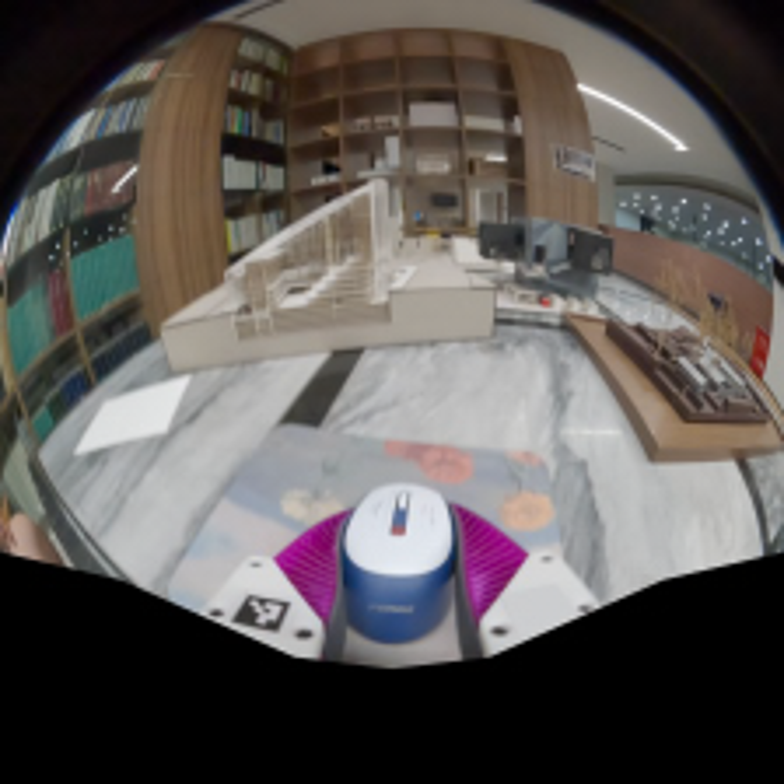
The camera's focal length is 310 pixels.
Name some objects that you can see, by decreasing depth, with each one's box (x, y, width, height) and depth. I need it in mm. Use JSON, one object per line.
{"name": "black computer monitor", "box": [476, 224, 49, 35], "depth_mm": 652}
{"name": "black computer monitor", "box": [567, 228, 45, 45], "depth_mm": 505}
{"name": "white architectural model", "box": [228, 182, 171, 158], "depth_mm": 454}
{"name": "floral placemat", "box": [168, 427, 392, 182], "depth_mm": 239}

